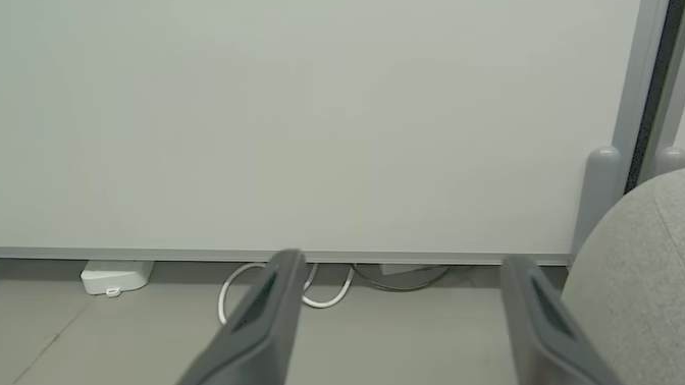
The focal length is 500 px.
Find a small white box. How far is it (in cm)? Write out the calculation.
Position in the image: (115, 276)
Edges: (80, 277), (147, 279)
Span in the image = sqrt((147 - 80)^2 + (279 - 277)^2) = 67 px
Real span ≈ 9.9 cm
Depth = focal length * real span / span in the image = 500 * 9.9 / 67 = 73.9 cm
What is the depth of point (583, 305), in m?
0.345
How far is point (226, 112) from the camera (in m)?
0.608
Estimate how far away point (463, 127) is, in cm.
60.0
